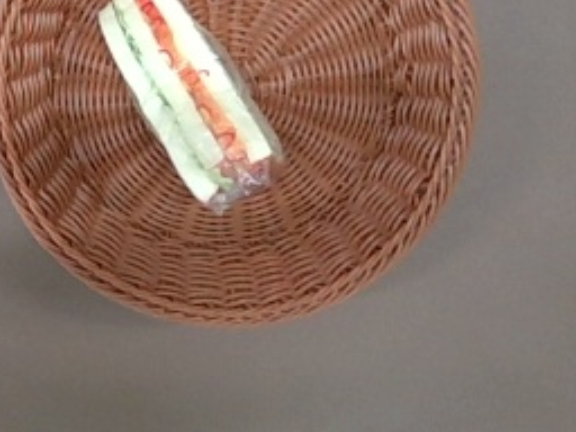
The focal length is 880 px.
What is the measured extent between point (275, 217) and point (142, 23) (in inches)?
6.39

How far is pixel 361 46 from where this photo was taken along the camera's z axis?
556 millimetres

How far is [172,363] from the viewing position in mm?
623

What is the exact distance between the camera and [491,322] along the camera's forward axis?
0.643m

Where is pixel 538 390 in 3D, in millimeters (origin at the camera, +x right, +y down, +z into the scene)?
(176, 124, 664)

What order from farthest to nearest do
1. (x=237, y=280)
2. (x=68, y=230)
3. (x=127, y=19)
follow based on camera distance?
1. (x=237, y=280)
2. (x=68, y=230)
3. (x=127, y=19)

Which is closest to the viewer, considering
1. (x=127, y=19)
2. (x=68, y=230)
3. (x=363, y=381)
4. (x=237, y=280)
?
(x=127, y=19)

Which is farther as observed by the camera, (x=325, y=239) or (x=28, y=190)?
(x=325, y=239)

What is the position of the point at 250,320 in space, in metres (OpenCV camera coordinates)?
(-0.025, 0.066, 0.560)

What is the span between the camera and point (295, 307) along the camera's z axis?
0.562 meters

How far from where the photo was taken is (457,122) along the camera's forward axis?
538mm

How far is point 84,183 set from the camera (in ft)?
1.836

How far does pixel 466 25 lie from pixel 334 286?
17.6cm

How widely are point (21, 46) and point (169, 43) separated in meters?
0.093

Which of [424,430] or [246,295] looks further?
[424,430]

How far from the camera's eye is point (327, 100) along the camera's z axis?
56.4 centimetres

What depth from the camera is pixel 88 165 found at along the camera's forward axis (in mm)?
559

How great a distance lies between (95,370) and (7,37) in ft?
0.830

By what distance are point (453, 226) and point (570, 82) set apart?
120 mm

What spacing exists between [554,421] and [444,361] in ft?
0.317

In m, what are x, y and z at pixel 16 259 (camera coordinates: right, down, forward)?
(-0.187, 0.030, 0.584)

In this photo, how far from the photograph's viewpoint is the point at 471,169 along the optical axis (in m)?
0.607
